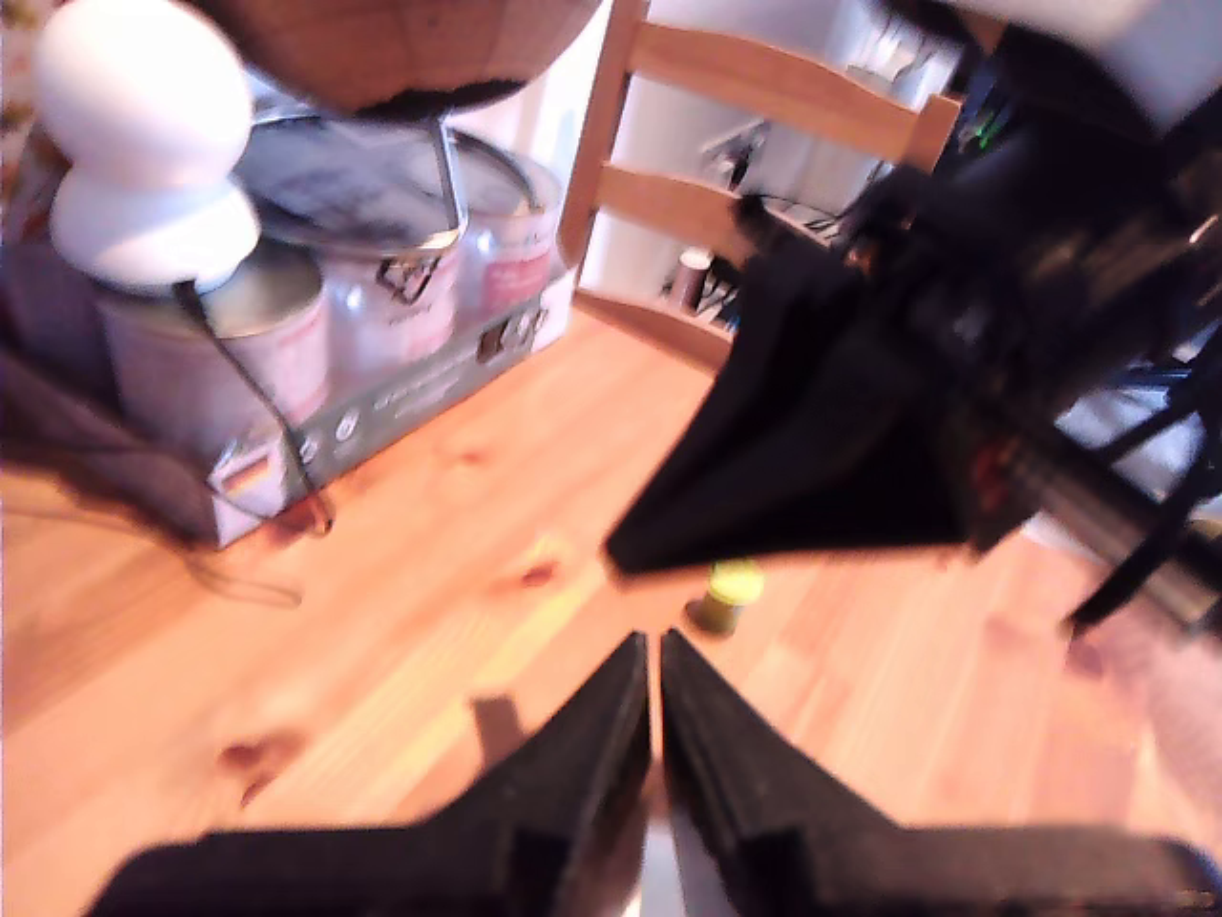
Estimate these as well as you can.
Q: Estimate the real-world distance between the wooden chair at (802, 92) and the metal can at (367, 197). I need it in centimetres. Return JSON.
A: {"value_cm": 47.1}
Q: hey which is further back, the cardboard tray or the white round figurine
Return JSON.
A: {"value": "cardboard tray"}
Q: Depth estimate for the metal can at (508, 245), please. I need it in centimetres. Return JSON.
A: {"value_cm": 53.9}
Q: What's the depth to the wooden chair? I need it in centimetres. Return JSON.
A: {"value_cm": 79.4}
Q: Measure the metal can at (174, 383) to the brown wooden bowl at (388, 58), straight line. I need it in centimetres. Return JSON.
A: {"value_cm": 17.5}
